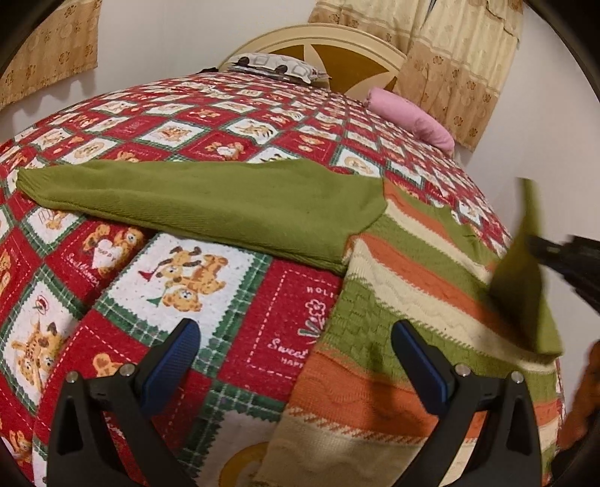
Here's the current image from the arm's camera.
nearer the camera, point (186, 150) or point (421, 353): Point (421, 353).
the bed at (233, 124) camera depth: 321 mm.
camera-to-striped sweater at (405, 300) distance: 152 mm.
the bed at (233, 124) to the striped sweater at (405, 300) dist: 348 mm.
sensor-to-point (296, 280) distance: 147 mm.
